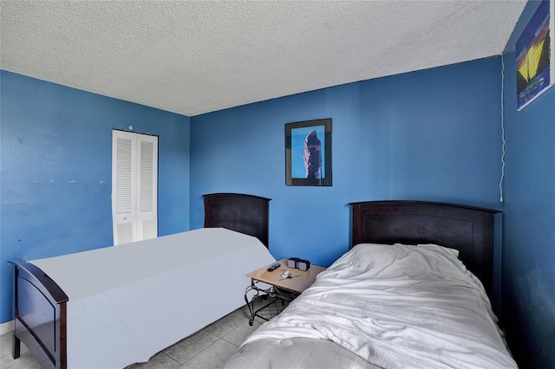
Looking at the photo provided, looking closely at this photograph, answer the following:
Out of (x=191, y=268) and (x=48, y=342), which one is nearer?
(x=48, y=342)

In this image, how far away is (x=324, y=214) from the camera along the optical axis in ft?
8.96

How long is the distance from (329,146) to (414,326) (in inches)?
71.7

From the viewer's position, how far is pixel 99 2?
142cm

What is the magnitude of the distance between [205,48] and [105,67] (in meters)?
1.06

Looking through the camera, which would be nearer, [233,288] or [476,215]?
[476,215]

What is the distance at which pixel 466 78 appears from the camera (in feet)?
6.75

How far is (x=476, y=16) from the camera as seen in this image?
5.01 feet

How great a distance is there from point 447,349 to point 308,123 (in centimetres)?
226

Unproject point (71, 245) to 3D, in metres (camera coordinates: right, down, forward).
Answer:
(-2.27, 0.67, 2.75)

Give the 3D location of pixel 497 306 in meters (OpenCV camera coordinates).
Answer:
(1.71, 0.95, 1.94)

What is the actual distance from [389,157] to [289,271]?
1.49 metres

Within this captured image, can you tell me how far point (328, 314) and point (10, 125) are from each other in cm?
323

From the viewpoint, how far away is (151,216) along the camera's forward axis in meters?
3.51

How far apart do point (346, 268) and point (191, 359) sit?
144cm

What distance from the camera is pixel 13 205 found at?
2.38 m

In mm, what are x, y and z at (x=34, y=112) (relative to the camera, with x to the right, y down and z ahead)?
(-2426, -722, 2490)

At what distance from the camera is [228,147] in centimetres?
355

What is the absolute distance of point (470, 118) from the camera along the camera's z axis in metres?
2.04

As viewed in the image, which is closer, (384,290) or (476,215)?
(384,290)

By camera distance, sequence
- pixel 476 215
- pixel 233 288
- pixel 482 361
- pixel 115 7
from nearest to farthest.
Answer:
1. pixel 482 361
2. pixel 115 7
3. pixel 476 215
4. pixel 233 288

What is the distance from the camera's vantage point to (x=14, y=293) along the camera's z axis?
6.79 ft

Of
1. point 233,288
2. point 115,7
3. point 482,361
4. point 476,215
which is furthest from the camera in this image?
point 233,288
